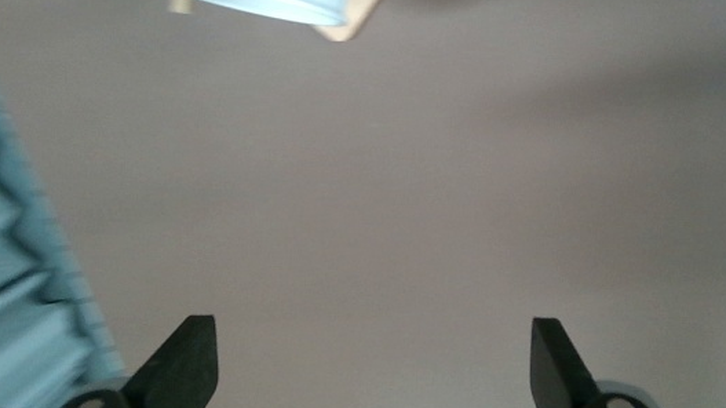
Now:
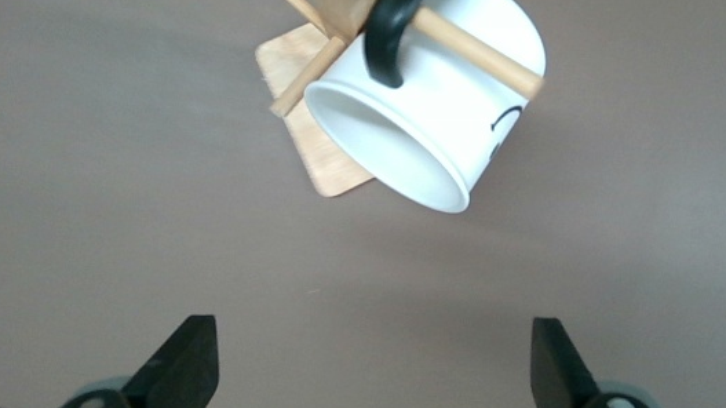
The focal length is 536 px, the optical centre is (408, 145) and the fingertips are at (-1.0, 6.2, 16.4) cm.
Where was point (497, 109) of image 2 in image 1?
out of view
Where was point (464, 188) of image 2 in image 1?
[326, 8]
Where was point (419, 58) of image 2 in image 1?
out of view
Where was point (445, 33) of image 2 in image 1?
out of view
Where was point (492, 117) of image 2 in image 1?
out of view
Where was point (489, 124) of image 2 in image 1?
out of view
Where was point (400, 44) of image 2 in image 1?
out of view
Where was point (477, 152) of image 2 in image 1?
out of view
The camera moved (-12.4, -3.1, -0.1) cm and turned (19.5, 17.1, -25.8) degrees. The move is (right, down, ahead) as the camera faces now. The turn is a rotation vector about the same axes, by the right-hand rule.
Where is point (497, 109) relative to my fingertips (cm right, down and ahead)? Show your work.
Match in image 1: out of view, so can't triangulate
Estimated depth: about 24.1 cm
Right of the camera = (x - centre x) * depth / focal length = (497 - 408) * 24.1 / 536 = 4.0 cm
Down from the camera = (y - centre y) * depth / focal length = (109 - 145) * 24.1 / 536 = -1.6 cm
Offset = (right, down, depth) - fingertips = (4.0, -1.6, 24.1) - (-1.0, 6.2, 16.4) = (5.0, -7.8, 7.7) cm
Between the fingers? no
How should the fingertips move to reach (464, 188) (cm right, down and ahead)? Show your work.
Match in image 1: (326, 8)
Lens distortion: small
Without the rotation = (326, 8) rotated by (-19.5, -17.1, 25.8) degrees = (192, 125)
Parallax in x = 192 - 464 = -272 px
Pixels from centre = 192 - 408 = -216 px
Depth = (focal length * move right - pixels from centre * move ahead) / parallax = (536 * (-12.4) - (-216) * (-0.1)) / (-272) = (-6646.4 - 21.6) / (-272) = -6668 / (-272) = 24.5 cm
Right of the camera = (x - centre x) * depth / focal length = (464 - 408) * 24.5 / 536 = 2.6 cm
Down from the camera = (y - centre y) * depth / focal length = (188 - 145) * 24.5 / 536 = 2.0 cm
Offset = (right, down, depth) - fingertips = (2.6, 2.0, 24.5) - (-1.0, 6.2, 16.4) = (3.6, -4.2, 8.1) cm
Between the fingers? no
